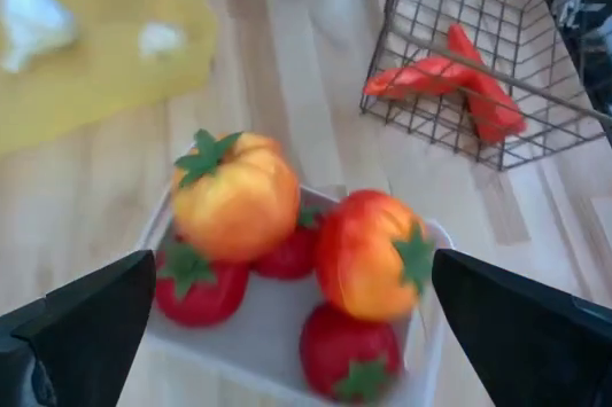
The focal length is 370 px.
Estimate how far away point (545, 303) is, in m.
0.071
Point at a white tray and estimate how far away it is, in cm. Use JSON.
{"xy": [248, 347], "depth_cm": 28.3}
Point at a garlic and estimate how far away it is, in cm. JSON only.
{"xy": [39, 23], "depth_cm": 30.0}
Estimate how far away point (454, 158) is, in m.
0.372
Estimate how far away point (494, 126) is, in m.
0.359
